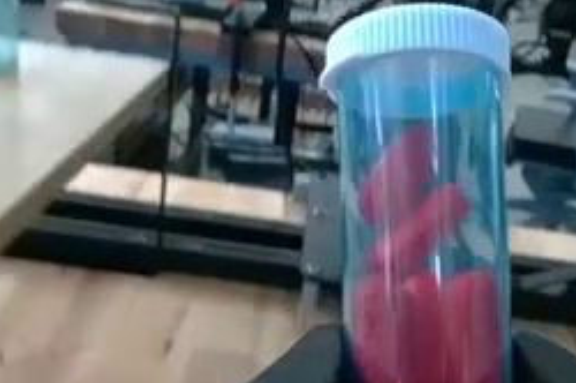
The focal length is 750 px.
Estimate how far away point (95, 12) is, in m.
1.379
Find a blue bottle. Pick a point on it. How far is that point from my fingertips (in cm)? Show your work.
Where the fingertips would meet: pixel (438, 365), depth ≈ 11.0 cm
Blue bottle: pixel (418, 79), depth ≈ 9.7 cm
Forward = object depth - fingertip depth = 9.7 - 11.0 = -1.3 cm
Right of the fingertips ≈ -0.4 cm
Down from the fingertips ≈ -3.9 cm
Distance = √(forward² + right² + down²) = √((-1.3)² + (-0.4)² + (-3.9)²) = 4.1 cm
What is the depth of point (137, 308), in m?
0.460
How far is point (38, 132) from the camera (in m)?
0.303
